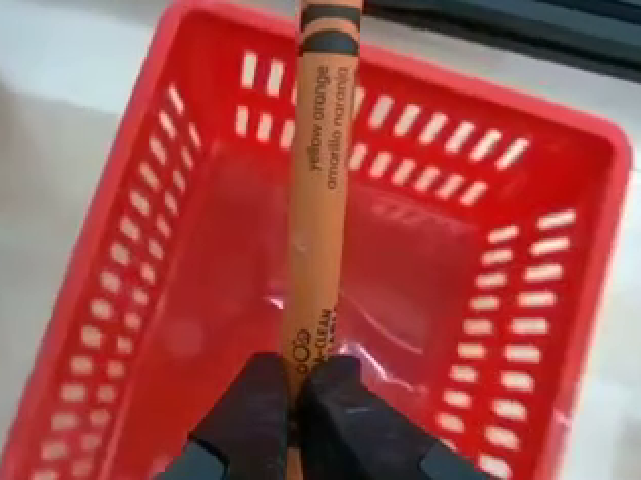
The distance from the camera to the orange crayon near (x=318, y=163) is 10.0 centimetres.
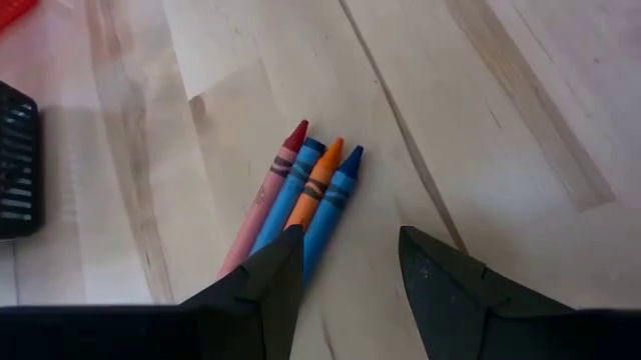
The distance from the camera to the surface at (x=324, y=322) is 11.7 centimetres.
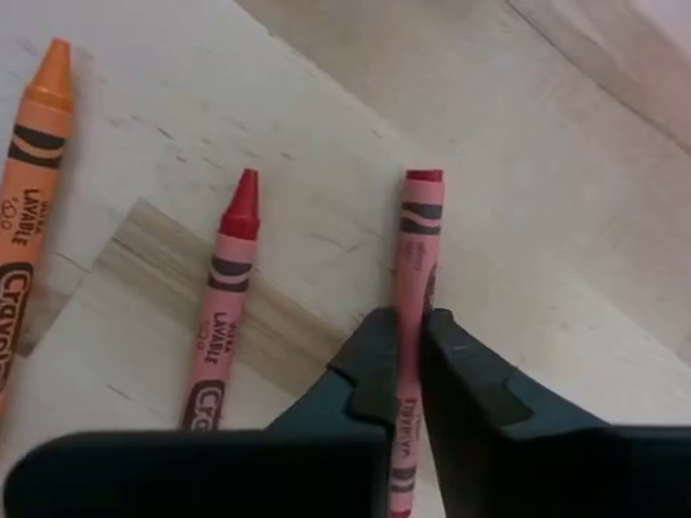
The distance from the camera to the shorter red crayon near (x=220, y=304) is 9.3 centimetres.
